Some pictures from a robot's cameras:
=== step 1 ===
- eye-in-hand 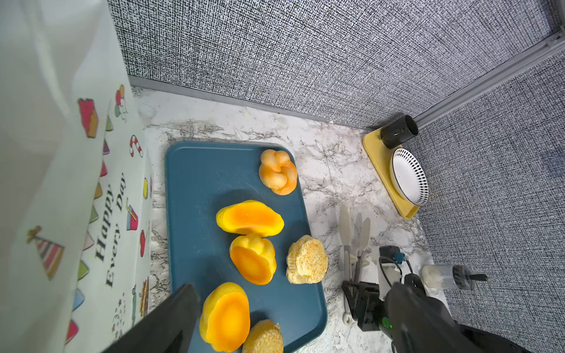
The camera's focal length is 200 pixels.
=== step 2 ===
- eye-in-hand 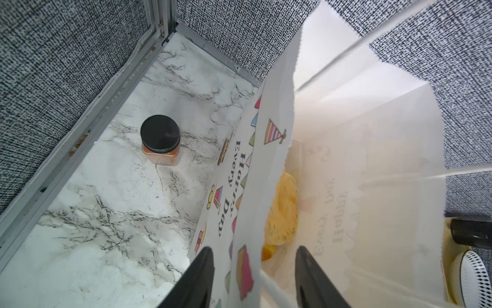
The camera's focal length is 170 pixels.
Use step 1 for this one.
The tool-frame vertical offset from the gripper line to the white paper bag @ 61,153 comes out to 0.057m up.
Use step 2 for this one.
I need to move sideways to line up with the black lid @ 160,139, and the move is 0.106m to the left.
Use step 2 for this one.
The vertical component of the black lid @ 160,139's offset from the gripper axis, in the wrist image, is 0.011m up.
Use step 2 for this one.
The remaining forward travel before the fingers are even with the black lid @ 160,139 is 0.130m.
